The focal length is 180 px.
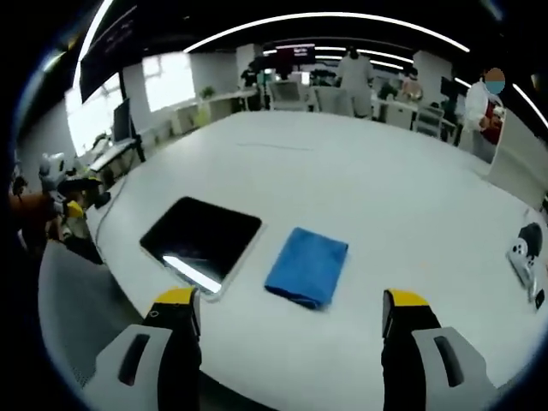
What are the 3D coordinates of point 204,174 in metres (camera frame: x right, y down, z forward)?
(-0.228, -0.101, 0.468)

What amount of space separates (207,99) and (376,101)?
360.1 cm

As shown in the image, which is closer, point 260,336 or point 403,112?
point 260,336

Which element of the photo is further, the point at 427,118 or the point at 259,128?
the point at 427,118

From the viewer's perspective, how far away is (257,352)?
15.7 cm

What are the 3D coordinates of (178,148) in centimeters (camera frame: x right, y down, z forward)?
(-49.1, -28.4, 69.7)

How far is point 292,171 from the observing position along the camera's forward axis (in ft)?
1.45

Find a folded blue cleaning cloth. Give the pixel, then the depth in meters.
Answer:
(306, 265), 0.225 meters

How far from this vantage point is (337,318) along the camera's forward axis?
184mm

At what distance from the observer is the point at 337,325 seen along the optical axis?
17.6cm

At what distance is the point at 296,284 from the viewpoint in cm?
20.6

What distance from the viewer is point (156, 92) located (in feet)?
10.03

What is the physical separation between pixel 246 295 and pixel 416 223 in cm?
32.7

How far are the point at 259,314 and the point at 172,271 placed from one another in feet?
0.51

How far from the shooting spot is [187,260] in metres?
0.25

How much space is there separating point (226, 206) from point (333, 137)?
0.50 m

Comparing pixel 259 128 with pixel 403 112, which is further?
pixel 403 112

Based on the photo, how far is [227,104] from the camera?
11.955 ft
